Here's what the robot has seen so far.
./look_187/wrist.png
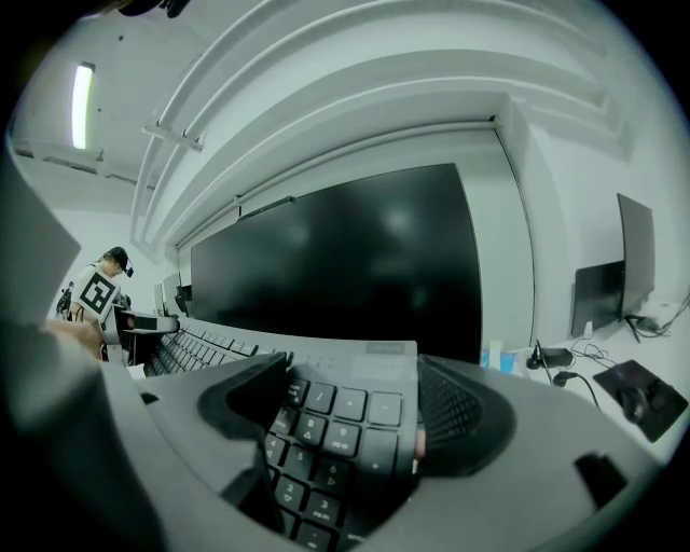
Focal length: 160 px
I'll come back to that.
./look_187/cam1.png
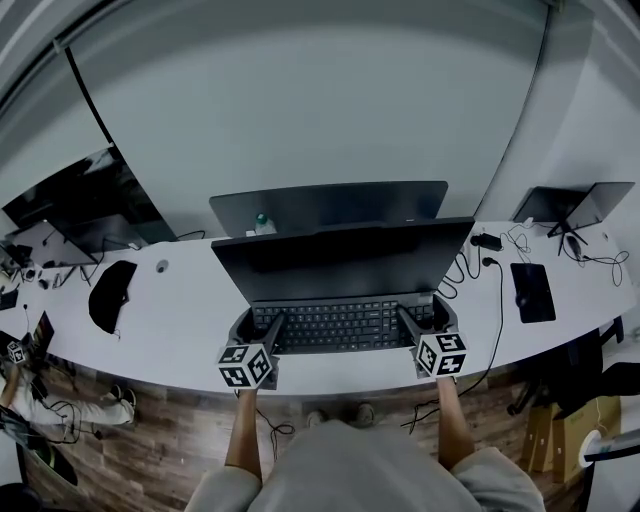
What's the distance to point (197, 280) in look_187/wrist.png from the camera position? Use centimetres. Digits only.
30.2
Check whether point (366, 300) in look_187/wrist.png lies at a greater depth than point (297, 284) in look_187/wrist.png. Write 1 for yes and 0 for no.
0
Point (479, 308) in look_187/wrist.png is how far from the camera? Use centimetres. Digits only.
14.4
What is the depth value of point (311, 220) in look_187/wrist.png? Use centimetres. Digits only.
20.6
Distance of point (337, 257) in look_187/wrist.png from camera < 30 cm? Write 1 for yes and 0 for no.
1
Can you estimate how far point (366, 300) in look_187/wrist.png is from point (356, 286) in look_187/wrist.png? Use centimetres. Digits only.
1.9
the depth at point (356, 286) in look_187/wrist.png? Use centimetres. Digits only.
18.6
